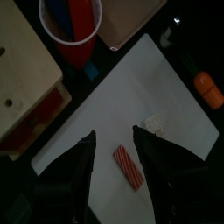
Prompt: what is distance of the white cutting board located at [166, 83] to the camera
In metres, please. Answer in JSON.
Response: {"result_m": 0.350}

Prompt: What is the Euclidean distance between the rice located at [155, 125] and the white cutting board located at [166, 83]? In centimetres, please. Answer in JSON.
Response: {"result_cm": 9.1}

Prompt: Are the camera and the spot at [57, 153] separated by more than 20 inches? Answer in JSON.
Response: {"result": false}

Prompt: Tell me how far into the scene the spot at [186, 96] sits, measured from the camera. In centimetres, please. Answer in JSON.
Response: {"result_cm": 35.0}

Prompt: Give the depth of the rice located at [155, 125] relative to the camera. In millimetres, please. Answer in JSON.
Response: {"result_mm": 325}

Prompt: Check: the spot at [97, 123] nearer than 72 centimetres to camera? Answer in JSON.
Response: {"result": true}

